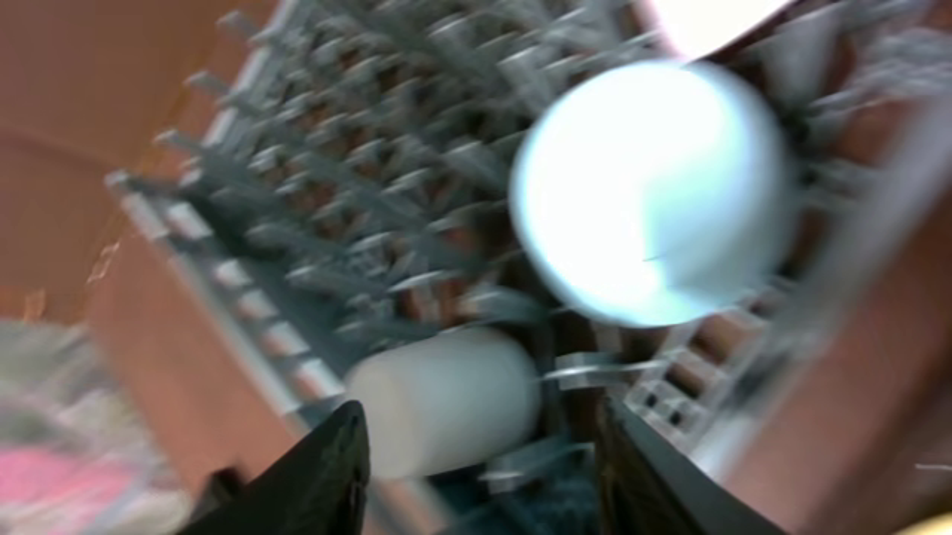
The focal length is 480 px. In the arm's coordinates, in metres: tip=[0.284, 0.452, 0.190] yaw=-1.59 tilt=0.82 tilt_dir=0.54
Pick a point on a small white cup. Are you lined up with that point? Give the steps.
Small white cup: at (444, 388)
Spot straight below the gripper: (650, 408)
Error right in the picture ≈ -0.074 m
Error up in the picture ≈ 0.010 m
Picture right, in the arm's axes = (cos(yaw), sin(yaw)) = (cos(-1.59), sin(-1.59)) = (-0.019, -1.000)
Picture up, in the arm's axes = (-sin(yaw), cos(yaw)) = (1.000, -0.019)
Move = error right × picture right + error up × picture up = -0.074 × (-0.019, -1.000) + 0.010 × (1.000, -0.019) = (0.011, 0.074) m
Target = tip + move = (0.284, 0.452) + (0.011, 0.074) = (0.295, 0.526) m
Length of the move = √(0.011² + 0.074²) = 0.075 m
Lined up (within 0.02 m)? 0.075 ≥ 0.02, so no
